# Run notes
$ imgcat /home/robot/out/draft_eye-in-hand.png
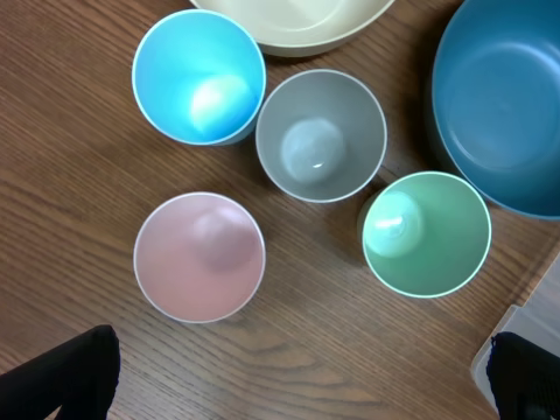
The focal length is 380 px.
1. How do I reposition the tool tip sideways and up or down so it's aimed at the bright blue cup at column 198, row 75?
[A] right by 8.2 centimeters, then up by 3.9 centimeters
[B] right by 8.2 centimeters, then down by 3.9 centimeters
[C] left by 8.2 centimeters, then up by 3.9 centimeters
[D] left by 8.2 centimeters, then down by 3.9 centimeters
C
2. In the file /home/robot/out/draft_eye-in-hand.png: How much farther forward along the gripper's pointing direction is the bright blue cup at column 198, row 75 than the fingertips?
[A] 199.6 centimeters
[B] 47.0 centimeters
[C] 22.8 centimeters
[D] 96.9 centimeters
C
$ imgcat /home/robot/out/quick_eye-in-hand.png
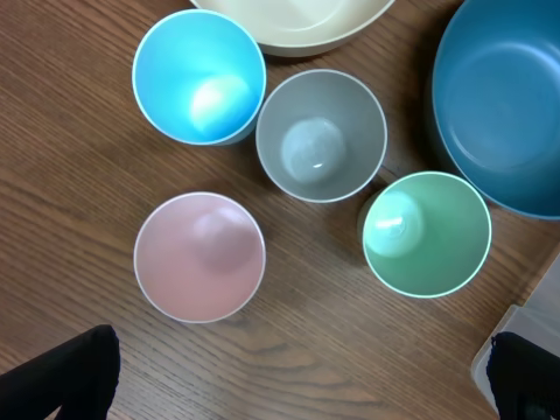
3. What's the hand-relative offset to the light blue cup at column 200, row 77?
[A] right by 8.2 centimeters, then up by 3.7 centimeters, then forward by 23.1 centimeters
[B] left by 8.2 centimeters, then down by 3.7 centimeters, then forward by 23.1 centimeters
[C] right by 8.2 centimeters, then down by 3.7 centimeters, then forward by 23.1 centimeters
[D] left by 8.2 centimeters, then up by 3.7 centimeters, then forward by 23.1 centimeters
D
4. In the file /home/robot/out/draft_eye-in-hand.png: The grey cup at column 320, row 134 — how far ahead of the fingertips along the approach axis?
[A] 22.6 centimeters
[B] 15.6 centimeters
A
